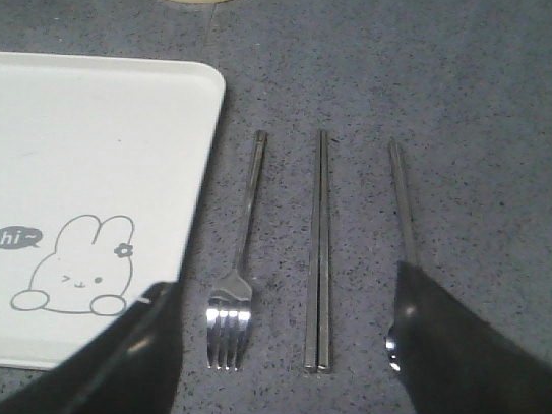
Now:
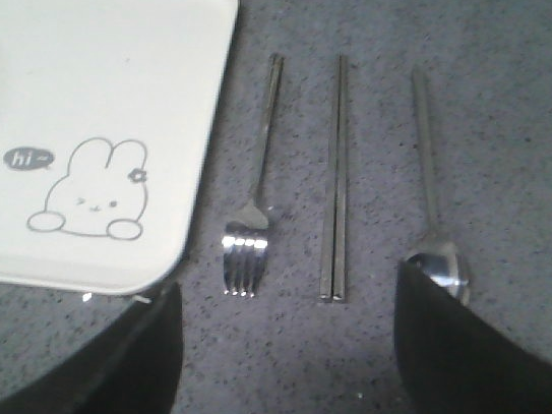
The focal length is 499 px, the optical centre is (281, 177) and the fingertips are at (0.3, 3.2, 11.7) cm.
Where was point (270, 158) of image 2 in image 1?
[254, 229]
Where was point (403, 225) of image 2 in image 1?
[386, 290]
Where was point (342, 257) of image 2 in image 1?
[326, 325]
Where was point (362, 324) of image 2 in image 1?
[348, 395]
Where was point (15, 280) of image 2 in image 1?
out of view
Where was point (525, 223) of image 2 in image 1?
[505, 284]
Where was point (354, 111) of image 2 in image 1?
[335, 181]
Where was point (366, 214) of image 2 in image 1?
[349, 280]
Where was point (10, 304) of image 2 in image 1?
out of view
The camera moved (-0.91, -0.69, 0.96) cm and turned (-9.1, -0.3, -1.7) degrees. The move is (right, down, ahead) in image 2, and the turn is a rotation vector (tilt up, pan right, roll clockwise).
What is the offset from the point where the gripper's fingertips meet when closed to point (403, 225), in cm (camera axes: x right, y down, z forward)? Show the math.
Match in image 1: (386, 290)
Lens distortion: small
Without the rotation = (386, 290) rotated by (9.1, 0.3, 1.7) degrees = (384, 212)
Shift in x = 384 - 403 = -19 px
Pixels from centre = 384 - 281 = 103 px
Depth = (focal length · move right - pixels from centre · move ahead) / shift = (499 · (-0.91) - 103 · 0.96) / (-19) = (-454.09 - 98.88) / (-19) = -552.97 / (-19) = 29.1 cm
Right of the camera = (x - centre x) · depth / focal length = (403 - 281) · 29.1 / 499 = 7.1 cm
Down from the camera = (y - centre y) · depth / focal length = (225 - 177) · 29.1 / 499 = 2.8 cm
From the fingertips = (right, down, depth) - fingertips = (7.1, 2.8, 29.1) - (0.3, 3.2, 11.7) = (6.8, -0.4, 17.4) cm
Is that point where the fingertips would close? no
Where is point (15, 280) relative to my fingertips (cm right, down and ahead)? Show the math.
Match in image 1: out of view, so can't triangulate
Estimated depth ≈ 27.0 cm
Right of the camera ≈ -14.2 cm
Down from the camera ≈ 5.5 cm
From the fingertips = (right, down, depth) - fingertips = (-14.2, 5.5, 27.0) - (0.3, 3.2, 11.7) = (-14.5, 2.3, 15.3) cm
Is that point where the fingertips would close? no
